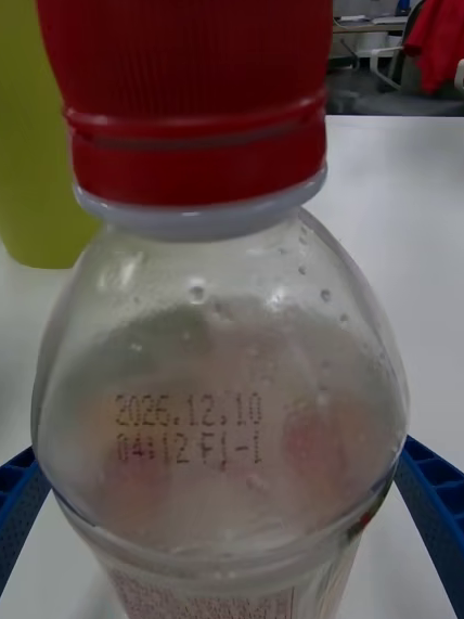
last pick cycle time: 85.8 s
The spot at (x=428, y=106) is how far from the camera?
2.5 meters
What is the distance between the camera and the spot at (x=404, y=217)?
0.4 meters
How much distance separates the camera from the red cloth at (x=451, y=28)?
2.3 meters
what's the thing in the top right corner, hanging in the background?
A red cloth or garment
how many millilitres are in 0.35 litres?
There are 350 millilitres in 0.35 litres.
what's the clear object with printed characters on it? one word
Bottle
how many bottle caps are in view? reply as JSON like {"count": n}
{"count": 1}
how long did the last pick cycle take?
The last pick cycle took 85.8 s.
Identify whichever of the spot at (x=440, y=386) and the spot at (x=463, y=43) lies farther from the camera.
the spot at (x=463, y=43)
